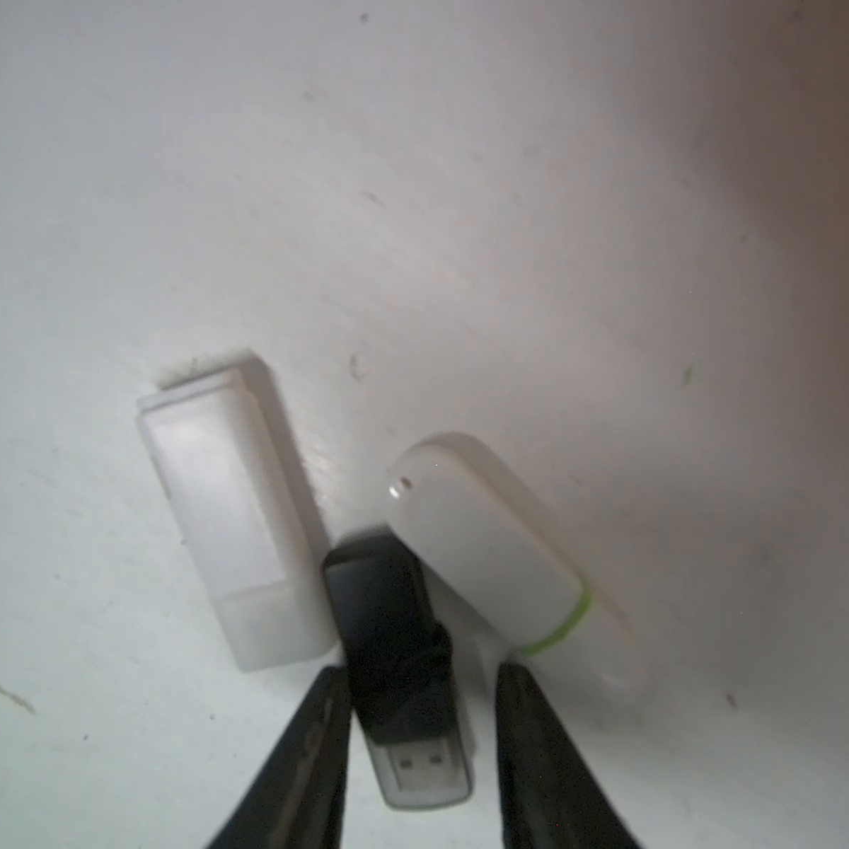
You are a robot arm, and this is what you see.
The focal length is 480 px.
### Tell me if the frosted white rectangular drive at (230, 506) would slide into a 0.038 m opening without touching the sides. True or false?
true

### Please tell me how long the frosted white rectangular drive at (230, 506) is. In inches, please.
2.1 in

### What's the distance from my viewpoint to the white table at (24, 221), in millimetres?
75 mm

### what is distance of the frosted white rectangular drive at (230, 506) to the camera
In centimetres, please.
8.2 cm

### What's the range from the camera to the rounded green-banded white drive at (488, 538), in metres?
0.083 m

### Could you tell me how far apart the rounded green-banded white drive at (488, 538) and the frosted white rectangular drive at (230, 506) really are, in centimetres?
4.5 cm

